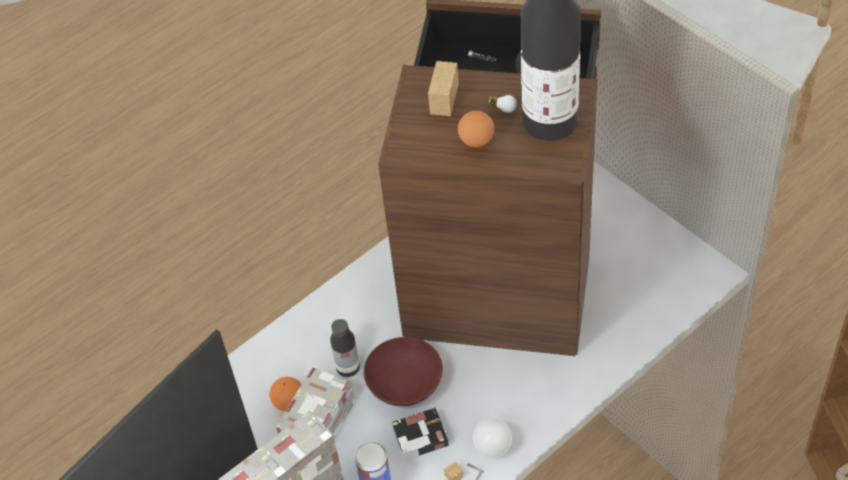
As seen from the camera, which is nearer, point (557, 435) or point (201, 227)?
point (557, 435)

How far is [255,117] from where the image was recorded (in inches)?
165.15

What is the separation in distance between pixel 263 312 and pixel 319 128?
2.206 feet

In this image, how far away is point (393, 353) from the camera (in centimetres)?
252.6

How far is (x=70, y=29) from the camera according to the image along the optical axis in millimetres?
4488

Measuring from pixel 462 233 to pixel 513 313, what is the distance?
0.755 ft

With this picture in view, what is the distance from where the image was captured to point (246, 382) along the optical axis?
8.302ft

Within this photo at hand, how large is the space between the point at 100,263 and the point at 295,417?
1.660 m

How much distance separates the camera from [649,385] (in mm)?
3189

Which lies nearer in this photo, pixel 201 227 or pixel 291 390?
pixel 291 390

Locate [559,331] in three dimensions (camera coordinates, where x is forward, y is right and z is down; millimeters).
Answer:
(2463, 239, 162)

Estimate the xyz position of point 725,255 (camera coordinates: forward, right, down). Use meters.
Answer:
(2.629, 0.569, 0.029)

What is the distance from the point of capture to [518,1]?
443.0 centimetres

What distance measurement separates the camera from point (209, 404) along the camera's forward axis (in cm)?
213.7

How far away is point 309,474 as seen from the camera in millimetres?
2136

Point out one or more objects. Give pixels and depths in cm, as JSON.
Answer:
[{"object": "bottle", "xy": [344, 349], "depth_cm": 245.1}, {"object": "ball", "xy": [476, 128], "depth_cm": 215.3}]

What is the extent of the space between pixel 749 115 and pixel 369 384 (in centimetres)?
80.4

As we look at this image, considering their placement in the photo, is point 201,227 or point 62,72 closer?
point 201,227
